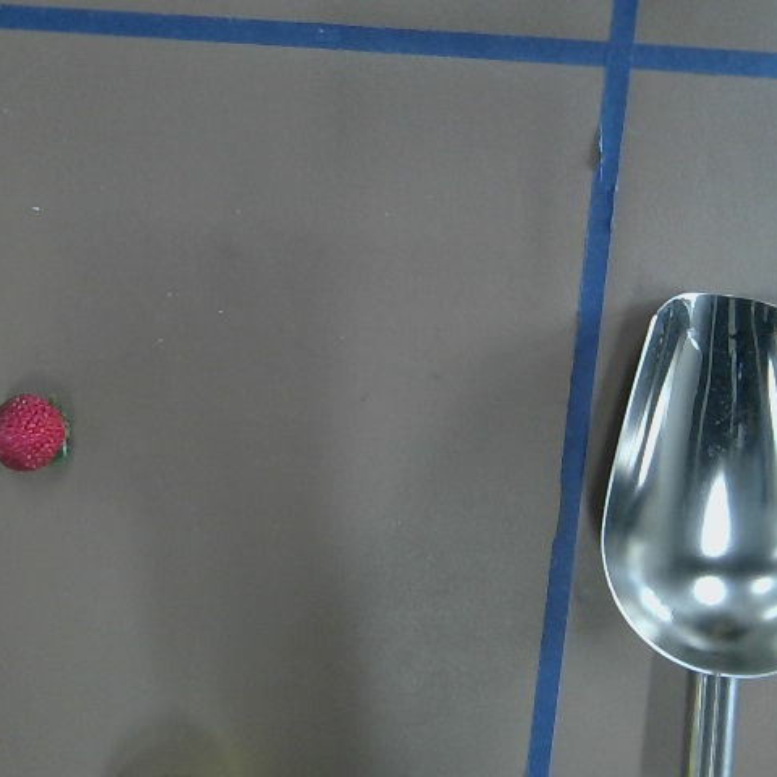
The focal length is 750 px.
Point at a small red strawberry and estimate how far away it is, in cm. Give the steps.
Pixel: (26, 429)
Endpoints: (10, 399), (43, 465)
Apparent span = √((43 - 10)² + (465 - 399)²) = 74 px
Actual span ≈ 3.1 cm
Depth = focal length × actual span / apparent span = 750 × 3.1 / 74 = 31.4 cm
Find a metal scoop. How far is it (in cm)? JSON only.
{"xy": [727, 538], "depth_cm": 30.0}
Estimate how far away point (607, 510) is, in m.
0.31
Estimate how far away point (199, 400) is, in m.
0.33
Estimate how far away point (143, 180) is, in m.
0.32
